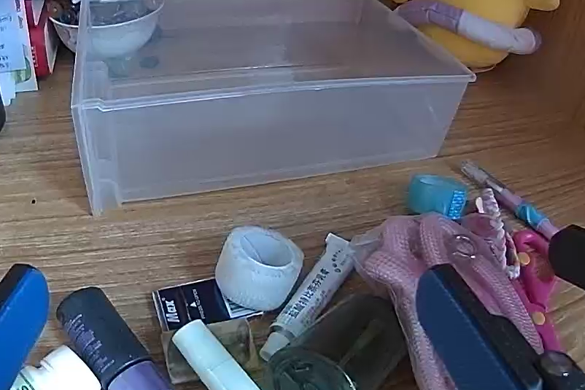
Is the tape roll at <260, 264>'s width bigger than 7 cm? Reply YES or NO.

NO

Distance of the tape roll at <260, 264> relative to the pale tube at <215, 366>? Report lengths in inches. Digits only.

2.0

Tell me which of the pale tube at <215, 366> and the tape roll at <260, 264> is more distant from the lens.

tape roll

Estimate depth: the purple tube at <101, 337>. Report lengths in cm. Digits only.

16.6

